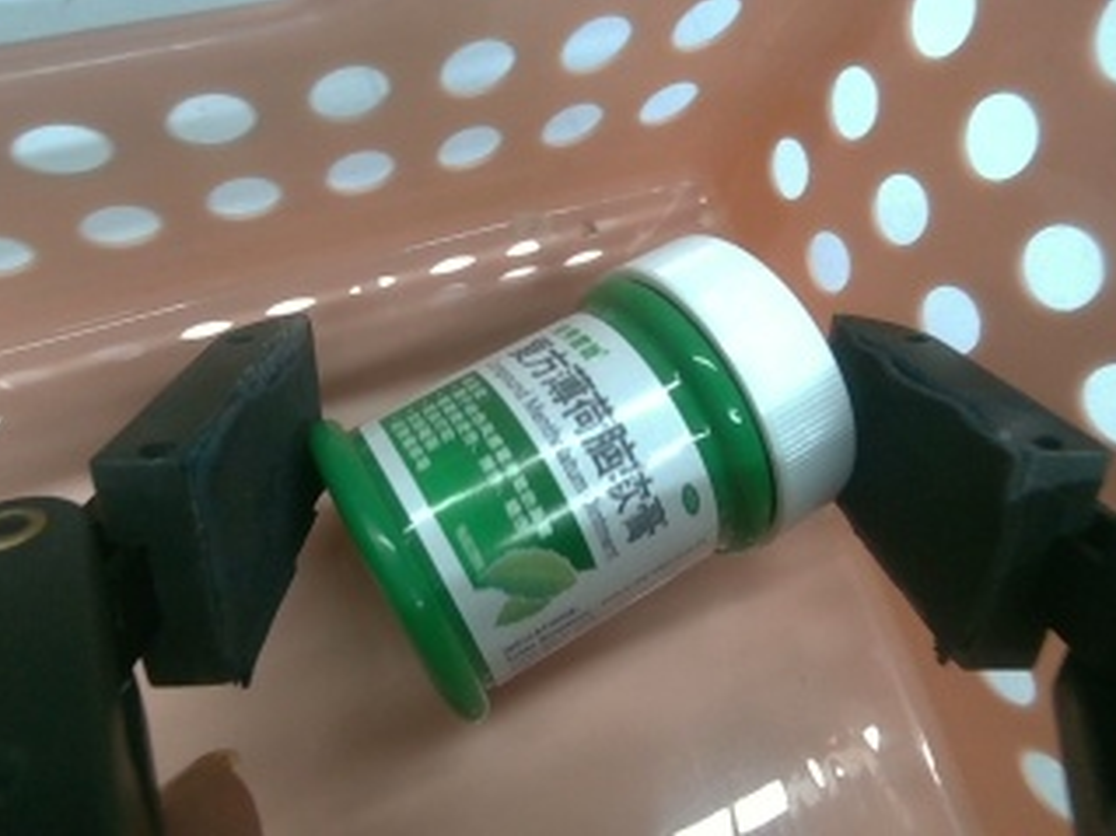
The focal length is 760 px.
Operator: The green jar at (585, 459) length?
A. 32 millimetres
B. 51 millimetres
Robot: B.
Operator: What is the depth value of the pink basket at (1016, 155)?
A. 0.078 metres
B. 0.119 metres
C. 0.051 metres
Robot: A.
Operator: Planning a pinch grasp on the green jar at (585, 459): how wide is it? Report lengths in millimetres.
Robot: 30 millimetres
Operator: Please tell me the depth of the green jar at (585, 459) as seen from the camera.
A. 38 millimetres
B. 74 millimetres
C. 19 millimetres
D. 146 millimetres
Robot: B.
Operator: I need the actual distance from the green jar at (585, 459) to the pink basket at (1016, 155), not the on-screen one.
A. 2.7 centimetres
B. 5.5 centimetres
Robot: B.
